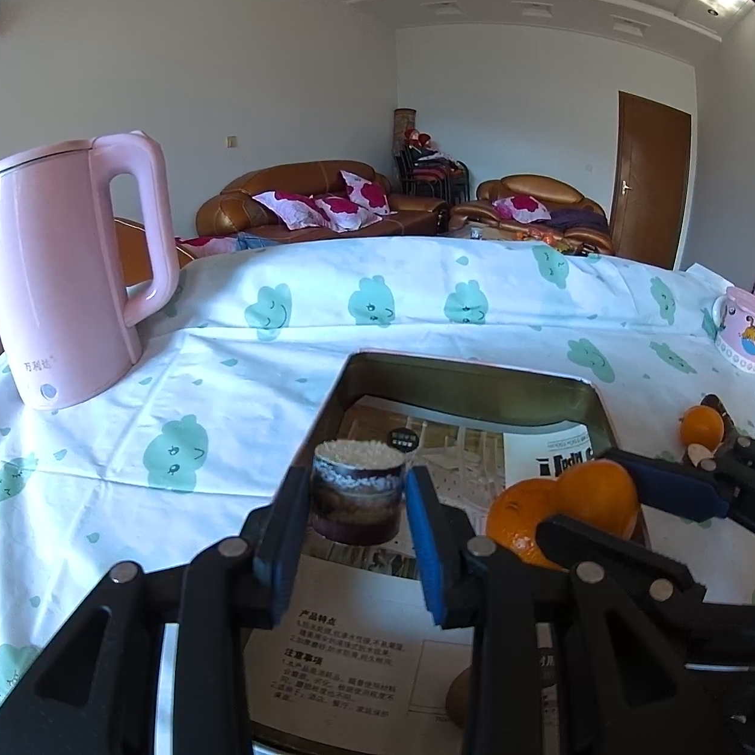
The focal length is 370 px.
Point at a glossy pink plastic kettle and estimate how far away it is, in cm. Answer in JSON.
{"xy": [64, 313], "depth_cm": 22.0}
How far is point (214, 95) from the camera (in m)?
1.79
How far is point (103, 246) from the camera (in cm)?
23.3
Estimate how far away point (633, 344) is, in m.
0.31
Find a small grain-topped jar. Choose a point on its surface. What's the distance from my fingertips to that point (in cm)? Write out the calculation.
Where the fingertips would meet: at (356, 480), depth ≈ 13.1 cm
Small grain-topped jar: at (358, 476), depth ≈ 11.3 cm
Forward = object depth - fingertip depth = 11.3 - 13.1 = -1.8 cm
Right of the fingertips ≈ 0.1 cm
Down from the fingertips ≈ -0.6 cm
Distance = sqrt(forward^2 + right^2 + down^2) = sqrt((-1.8)^2 + 0.1^2 + (-0.6)^2) = 1.9 cm
